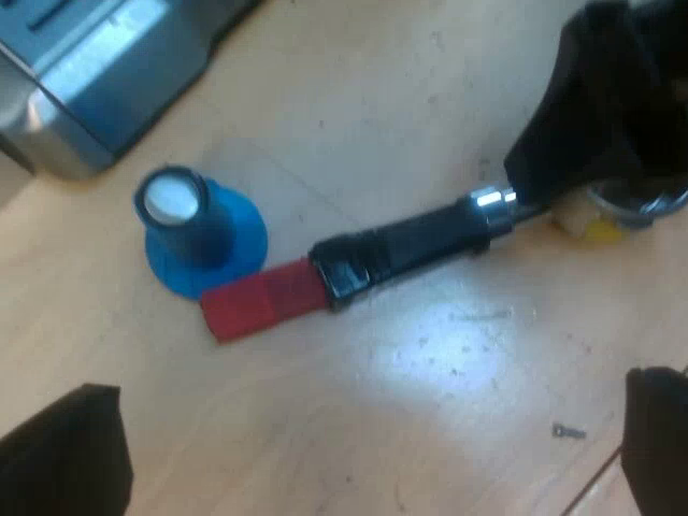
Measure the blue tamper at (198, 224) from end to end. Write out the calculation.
Actual size ~ 4.7 cm
Edge pixels: (146, 249), (249, 201)
Apparent size = sqrt((249 - 146)**2 + (249 - 201)**2) = 114 px
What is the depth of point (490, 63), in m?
0.303
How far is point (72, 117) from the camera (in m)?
0.247
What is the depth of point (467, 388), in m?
0.274
